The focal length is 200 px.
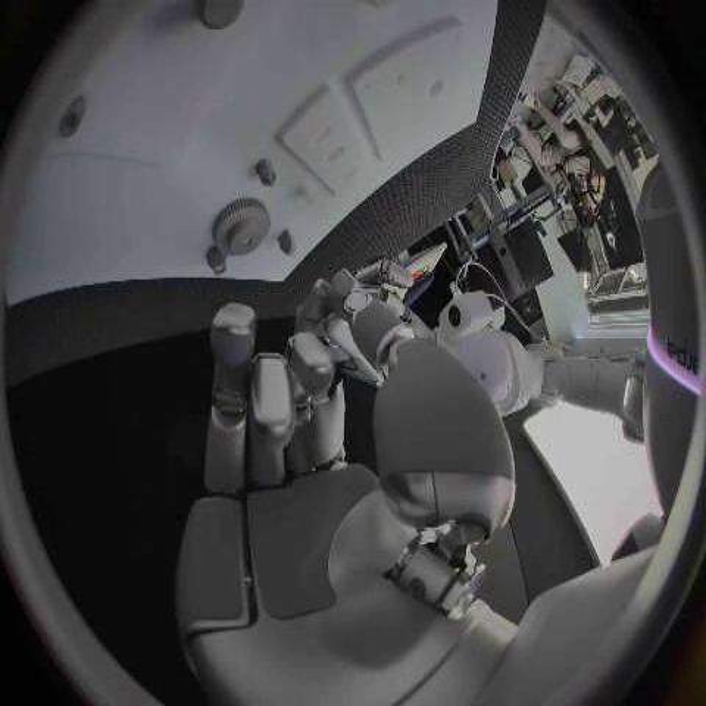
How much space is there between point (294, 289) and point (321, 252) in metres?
0.105

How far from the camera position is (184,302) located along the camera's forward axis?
0.209 metres

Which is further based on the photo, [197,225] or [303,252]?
[303,252]

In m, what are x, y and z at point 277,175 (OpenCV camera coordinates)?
(-0.065, -0.130, 0.148)

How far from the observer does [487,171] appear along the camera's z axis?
320 mm

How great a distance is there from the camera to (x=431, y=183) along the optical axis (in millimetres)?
295

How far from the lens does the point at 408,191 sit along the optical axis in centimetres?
29.4

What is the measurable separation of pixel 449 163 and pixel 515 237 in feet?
3.386

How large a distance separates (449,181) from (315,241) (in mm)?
289

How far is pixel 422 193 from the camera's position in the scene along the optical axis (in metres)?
0.320

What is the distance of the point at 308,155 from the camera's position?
0.460 ft

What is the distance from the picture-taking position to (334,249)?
14.10 inches

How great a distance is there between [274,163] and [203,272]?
0.133m

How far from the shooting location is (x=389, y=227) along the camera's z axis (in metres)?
0.392

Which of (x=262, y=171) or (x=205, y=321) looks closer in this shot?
(x=262, y=171)

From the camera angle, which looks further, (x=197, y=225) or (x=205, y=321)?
(x=205, y=321)

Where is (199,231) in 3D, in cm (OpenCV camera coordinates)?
(-14.0, -9.1, 14.2)
